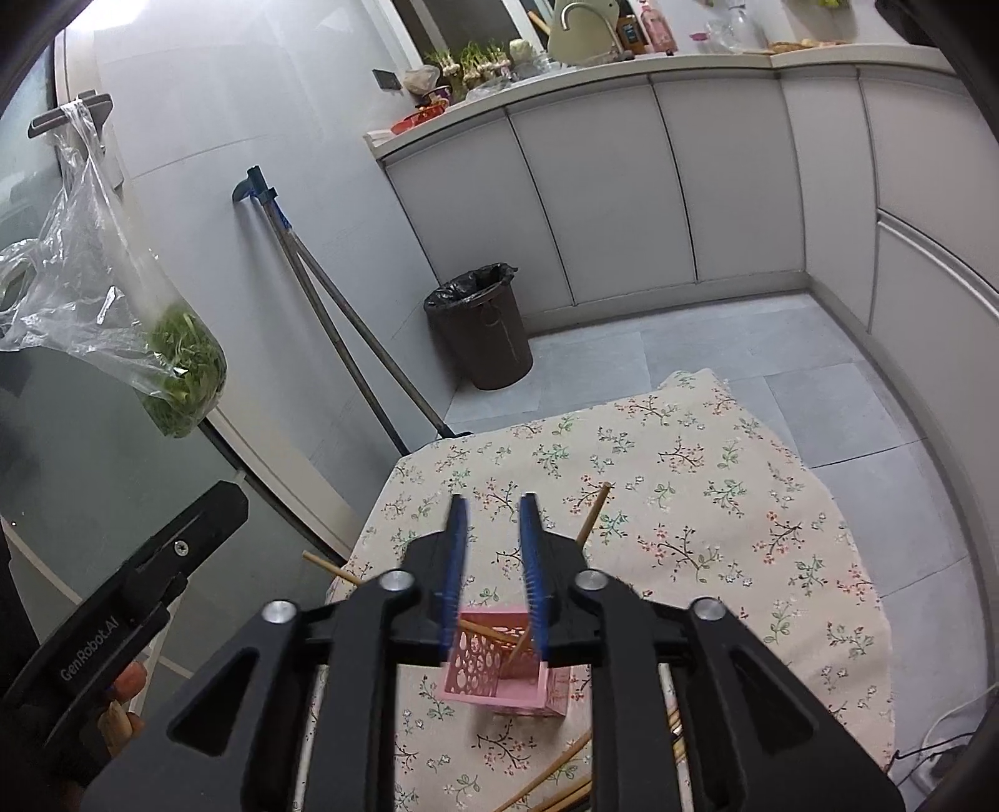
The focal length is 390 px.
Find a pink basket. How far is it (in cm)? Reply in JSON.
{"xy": [529, 689], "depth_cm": 28.3}
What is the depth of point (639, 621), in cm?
6.6
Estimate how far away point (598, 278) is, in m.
1.110
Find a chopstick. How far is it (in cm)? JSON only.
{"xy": [522, 641], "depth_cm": 26.0}
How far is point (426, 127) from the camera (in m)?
0.858
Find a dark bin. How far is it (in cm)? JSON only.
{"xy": [473, 311], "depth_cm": 98.0}
